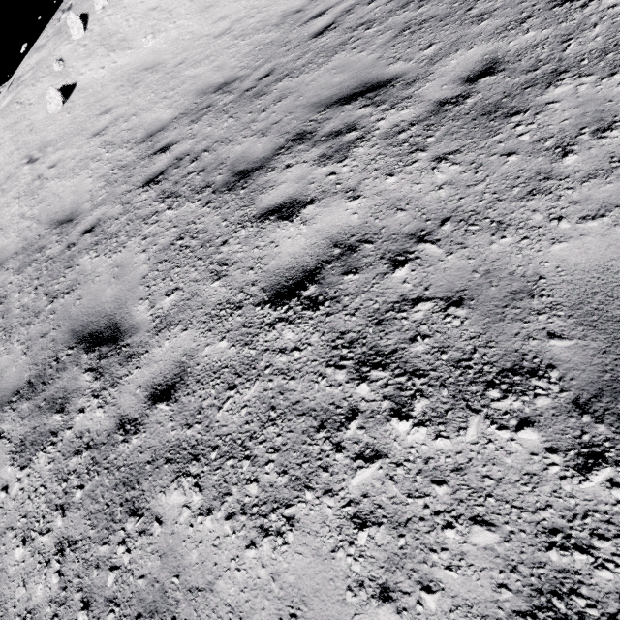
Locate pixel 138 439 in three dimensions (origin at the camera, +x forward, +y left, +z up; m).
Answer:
(2.41, 1.34, -1.01)

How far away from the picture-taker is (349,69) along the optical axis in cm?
430

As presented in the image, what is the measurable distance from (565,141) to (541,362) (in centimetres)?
170

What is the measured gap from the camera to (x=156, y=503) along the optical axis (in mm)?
2051

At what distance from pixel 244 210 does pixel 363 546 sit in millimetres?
3176

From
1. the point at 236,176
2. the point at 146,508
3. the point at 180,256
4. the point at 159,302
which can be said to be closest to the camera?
the point at 146,508

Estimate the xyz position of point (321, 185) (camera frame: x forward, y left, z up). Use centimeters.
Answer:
(314, -11, 126)

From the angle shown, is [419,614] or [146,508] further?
[146,508]

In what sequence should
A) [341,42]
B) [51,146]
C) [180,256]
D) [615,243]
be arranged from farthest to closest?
[51,146] → [341,42] → [180,256] → [615,243]

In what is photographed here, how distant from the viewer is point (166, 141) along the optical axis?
600 cm

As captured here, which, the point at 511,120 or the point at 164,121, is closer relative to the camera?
the point at 511,120

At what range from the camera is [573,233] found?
1.79 metres

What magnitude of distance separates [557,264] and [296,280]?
1.72m

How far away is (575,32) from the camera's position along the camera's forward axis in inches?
108

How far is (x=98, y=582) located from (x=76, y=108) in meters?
11.9

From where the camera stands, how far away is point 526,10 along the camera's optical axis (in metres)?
3.25

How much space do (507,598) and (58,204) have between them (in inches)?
338

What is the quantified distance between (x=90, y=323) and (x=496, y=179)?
14.0 feet

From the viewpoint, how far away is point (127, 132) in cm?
702

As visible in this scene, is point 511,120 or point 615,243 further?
point 511,120

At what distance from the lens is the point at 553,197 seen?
77.6 inches

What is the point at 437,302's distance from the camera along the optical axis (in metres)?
1.93

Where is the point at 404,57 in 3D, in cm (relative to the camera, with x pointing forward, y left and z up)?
(381, -116, 310)
